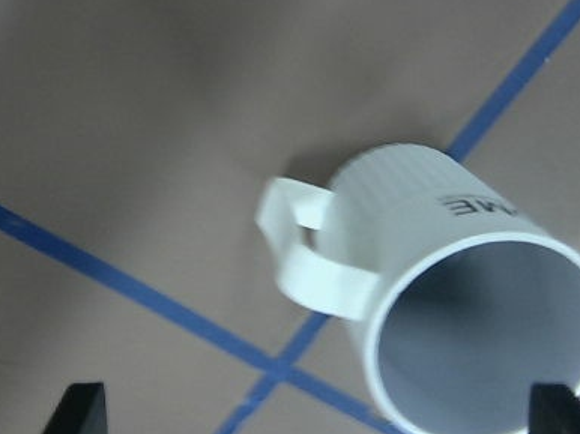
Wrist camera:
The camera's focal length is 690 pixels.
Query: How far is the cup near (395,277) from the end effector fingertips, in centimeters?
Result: 9.8 cm
